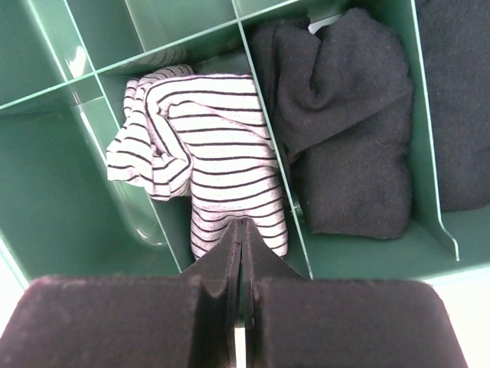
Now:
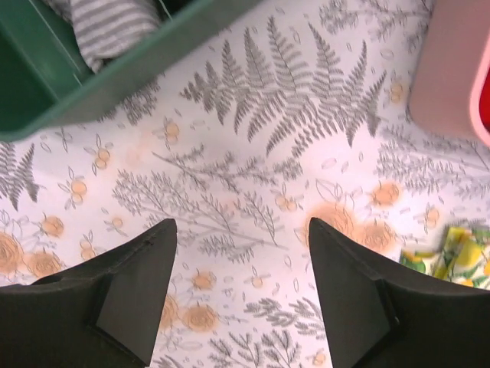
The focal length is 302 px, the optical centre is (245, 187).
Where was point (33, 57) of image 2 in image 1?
hidden
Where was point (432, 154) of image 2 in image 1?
out of view
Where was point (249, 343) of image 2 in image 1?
out of view
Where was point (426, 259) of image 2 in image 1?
out of view
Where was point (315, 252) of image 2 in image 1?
on the gripper
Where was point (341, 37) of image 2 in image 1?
out of view
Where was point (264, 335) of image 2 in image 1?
out of view
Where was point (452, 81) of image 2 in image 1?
out of view
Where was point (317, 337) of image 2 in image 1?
out of view
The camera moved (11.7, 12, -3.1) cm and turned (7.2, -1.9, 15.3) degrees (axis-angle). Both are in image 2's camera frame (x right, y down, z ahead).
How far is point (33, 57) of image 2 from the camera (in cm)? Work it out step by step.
In image 1: hidden, so can't triangulate
Depth by eye ≈ 22.9 cm
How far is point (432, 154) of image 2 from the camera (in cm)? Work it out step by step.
In image 1: out of view, so can't triangulate
Depth by eye ≈ 24.1 cm
